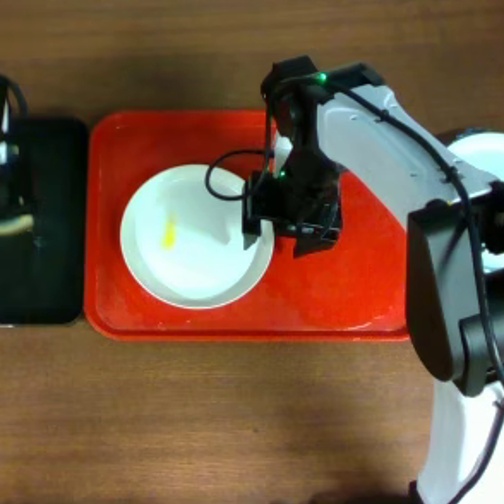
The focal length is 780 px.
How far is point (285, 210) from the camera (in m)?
0.822
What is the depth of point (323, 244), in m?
0.845
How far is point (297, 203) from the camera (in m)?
0.806
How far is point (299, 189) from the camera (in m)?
0.792
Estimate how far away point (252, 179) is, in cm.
85.1
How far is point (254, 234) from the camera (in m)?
0.841
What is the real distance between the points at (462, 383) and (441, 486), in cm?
15.9
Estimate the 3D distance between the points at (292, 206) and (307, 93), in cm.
16.3
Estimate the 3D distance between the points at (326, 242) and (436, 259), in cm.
33.3
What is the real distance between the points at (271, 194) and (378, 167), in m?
0.240
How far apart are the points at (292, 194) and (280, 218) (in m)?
0.034
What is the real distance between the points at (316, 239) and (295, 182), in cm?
8.3
